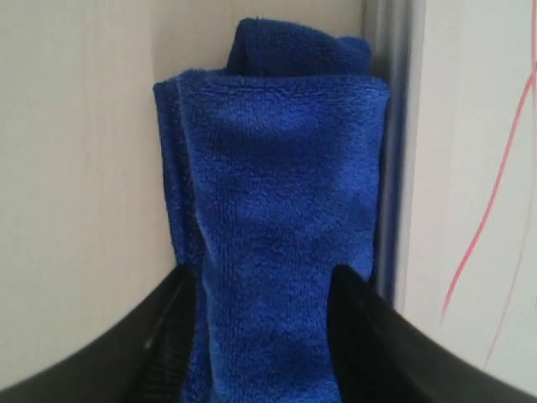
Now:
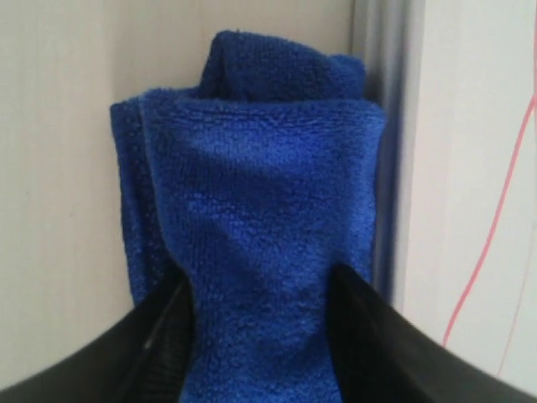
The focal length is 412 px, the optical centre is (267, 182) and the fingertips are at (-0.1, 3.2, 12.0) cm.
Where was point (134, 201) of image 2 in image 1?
[174, 166]
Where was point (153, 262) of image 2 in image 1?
[189, 217]
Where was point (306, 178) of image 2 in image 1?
[314, 141]
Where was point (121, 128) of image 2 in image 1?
[163, 104]
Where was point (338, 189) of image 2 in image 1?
[341, 150]
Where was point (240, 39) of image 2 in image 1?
[258, 25]
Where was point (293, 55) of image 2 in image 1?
[303, 38]
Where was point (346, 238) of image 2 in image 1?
[349, 195]
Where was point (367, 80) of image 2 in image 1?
[377, 58]
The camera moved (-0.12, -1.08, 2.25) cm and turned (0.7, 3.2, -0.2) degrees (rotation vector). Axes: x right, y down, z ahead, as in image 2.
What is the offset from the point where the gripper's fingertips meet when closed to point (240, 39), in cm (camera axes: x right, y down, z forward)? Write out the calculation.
In image 1: (258, 25)
Lens distortion: small
Without the rotation = (258, 25) rotated by (-0.7, -3.2, 0.2) degrees = (236, 30)
Shift in y = 30 - 39 = -9 px, too small to triangulate
Estimated depth: about 10.8 cm
Right of the camera = (x - centre x) * depth / focal length = (240 - 267) * 10.8 / 412 = -0.7 cm
Down from the camera = (y - centre y) * depth / focal length = (39 - 182) * 10.8 / 412 = -3.7 cm
From the fingertips = (right, down, depth) - fingertips = (-0.7, -3.7, 10.8) - (-0.1, 3.2, 12.0) = (-0.6, -6.9, -1.2) cm
Between the fingers? no
